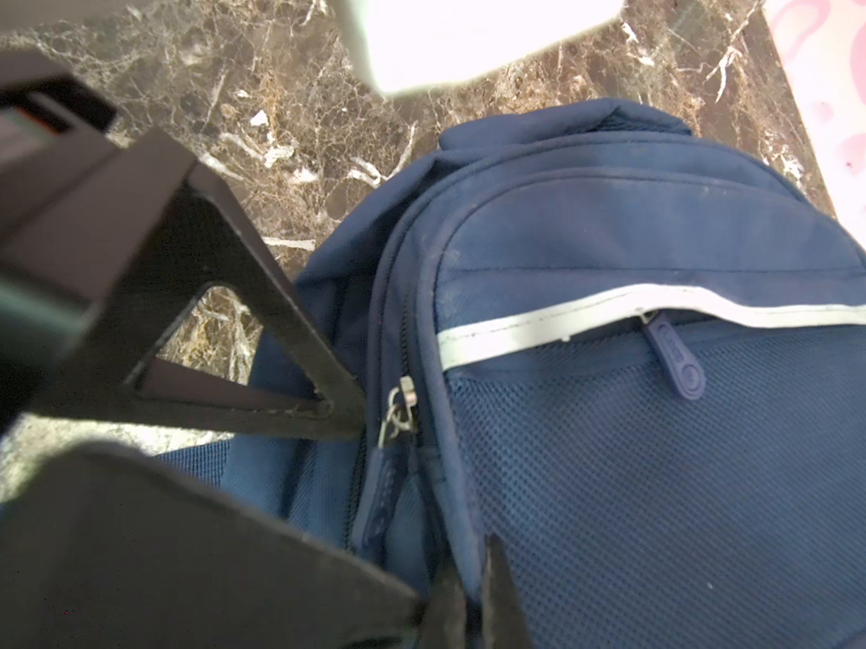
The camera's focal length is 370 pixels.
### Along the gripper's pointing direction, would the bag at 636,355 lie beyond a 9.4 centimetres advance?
No

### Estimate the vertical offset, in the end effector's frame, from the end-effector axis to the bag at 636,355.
23 millimetres up

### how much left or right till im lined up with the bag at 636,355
59 millimetres to the right

